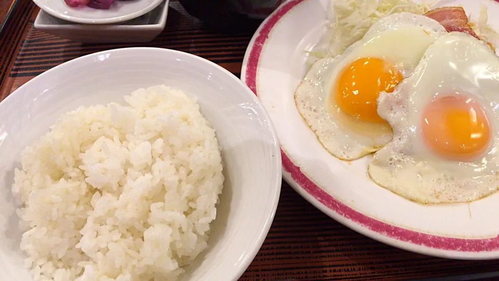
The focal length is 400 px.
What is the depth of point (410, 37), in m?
0.27
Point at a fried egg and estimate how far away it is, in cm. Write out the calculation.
Location: (363, 84)
Endpoints: (318, 139), (419, 15)
Span in pixels = √((419 - 318)² + (139 - 15)²) = 160 px
Physical span ≈ 10.2 cm
Depth = focal length × physical span / span in pixels = 400 × 10.2 / 160 = 25.5 cm
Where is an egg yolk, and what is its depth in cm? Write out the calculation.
Location: (365, 87)
Endpoints: (344, 112), (386, 61)
Span in pixels = √((386 - 344)² + (112 - 61)²) = 66 px
Physical span ≈ 4.1 cm
Depth = focal length × physical span / span in pixels = 400 × 4.1 / 66 = 24.8 cm
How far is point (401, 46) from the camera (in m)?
0.26
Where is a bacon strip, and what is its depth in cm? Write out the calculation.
Location: (452, 19)
Endpoints: (428, 11), (479, 38)
Span in pixels = √((479 - 428)² + (38 - 11)²) = 58 px
Physical span ≈ 4.0 cm
Depth = focal length × physical span / span in pixels = 400 × 4.0 / 58 = 27.6 cm
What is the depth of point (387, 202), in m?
0.21
